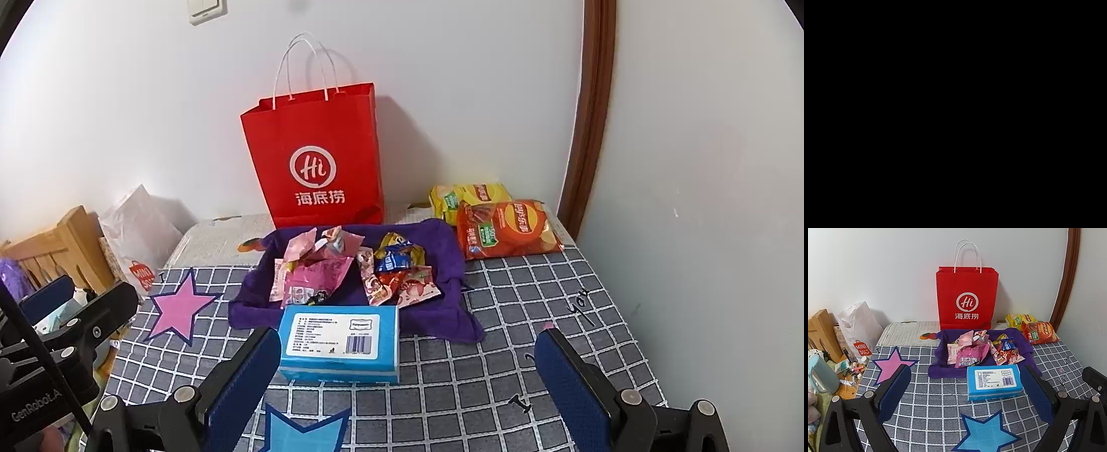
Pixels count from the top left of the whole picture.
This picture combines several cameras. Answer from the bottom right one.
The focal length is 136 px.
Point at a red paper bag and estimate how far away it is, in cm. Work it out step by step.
Position in the image: (966, 300)
Edge pixels: (936, 285), (997, 285)
Size in the image = 997 - 936 = 61 px
Real size ~ 22.3 cm
Depth = focal length * real size / size in the image = 136 * 22.3 / 61 = 49.7 cm
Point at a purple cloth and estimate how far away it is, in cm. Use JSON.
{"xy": [1023, 341], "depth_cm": 51.5}
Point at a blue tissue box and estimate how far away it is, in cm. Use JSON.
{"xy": [995, 381], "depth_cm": 34.2}
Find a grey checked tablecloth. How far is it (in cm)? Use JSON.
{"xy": [928, 406], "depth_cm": 32.4}
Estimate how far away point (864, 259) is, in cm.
44.4
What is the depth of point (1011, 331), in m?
0.573
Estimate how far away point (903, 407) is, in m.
0.308
